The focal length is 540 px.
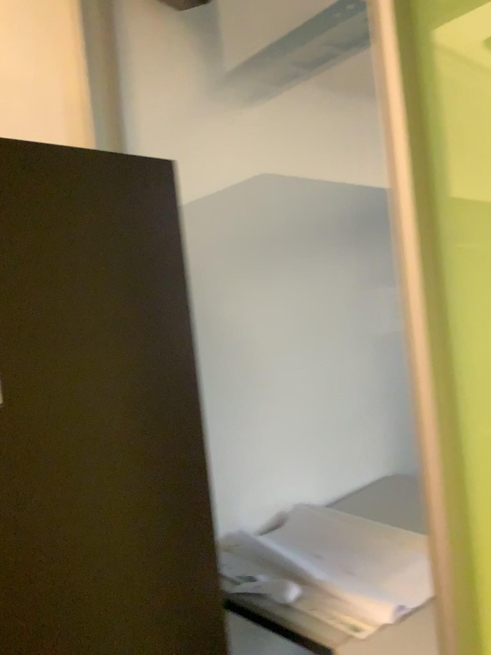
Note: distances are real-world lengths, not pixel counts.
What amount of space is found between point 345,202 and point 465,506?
1.74 m

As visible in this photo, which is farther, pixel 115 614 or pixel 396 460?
pixel 396 460

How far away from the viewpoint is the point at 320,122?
2.29m

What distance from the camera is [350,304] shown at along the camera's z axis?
2.42 m

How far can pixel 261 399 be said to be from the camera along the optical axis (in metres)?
2.03

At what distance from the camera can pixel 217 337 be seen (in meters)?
1.91

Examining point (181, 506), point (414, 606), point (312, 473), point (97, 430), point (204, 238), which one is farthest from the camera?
point (312, 473)

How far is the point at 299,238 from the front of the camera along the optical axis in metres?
2.22

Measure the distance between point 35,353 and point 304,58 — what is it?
1.87m

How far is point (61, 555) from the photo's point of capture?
36.1 inches

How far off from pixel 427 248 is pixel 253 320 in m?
1.18

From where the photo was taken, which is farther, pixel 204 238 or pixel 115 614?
pixel 204 238

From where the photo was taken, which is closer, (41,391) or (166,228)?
(41,391)

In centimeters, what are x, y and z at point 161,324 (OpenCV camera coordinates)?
(-16, 1, 108)

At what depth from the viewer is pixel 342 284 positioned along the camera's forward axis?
2.40 metres

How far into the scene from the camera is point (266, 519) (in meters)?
2.00

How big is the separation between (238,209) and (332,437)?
1.02 m

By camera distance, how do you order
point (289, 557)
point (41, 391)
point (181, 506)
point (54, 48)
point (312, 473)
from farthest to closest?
point (312, 473)
point (289, 557)
point (54, 48)
point (181, 506)
point (41, 391)

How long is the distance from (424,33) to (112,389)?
2.66 feet

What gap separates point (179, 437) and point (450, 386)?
521mm

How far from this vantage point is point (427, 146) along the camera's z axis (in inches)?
34.4

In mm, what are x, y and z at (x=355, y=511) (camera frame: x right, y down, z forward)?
(428, 737, 2094)

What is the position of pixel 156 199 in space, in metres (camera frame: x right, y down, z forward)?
(-0.18, -0.24, 1.08)
